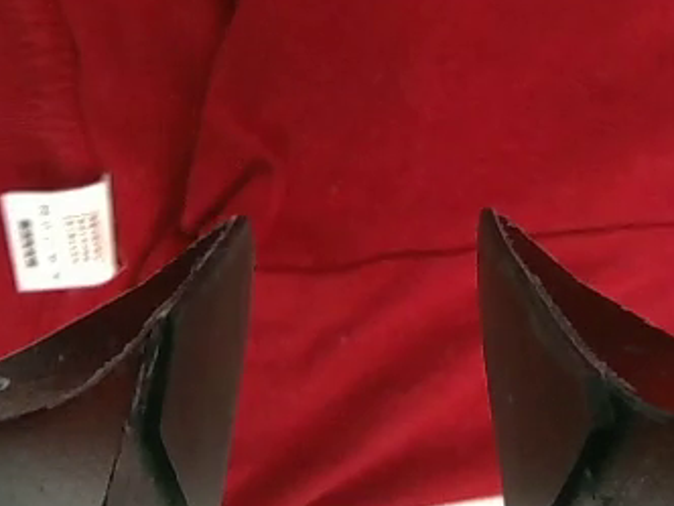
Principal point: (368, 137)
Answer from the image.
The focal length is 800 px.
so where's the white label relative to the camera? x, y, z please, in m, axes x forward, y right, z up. (0.174, -0.068, -0.021)
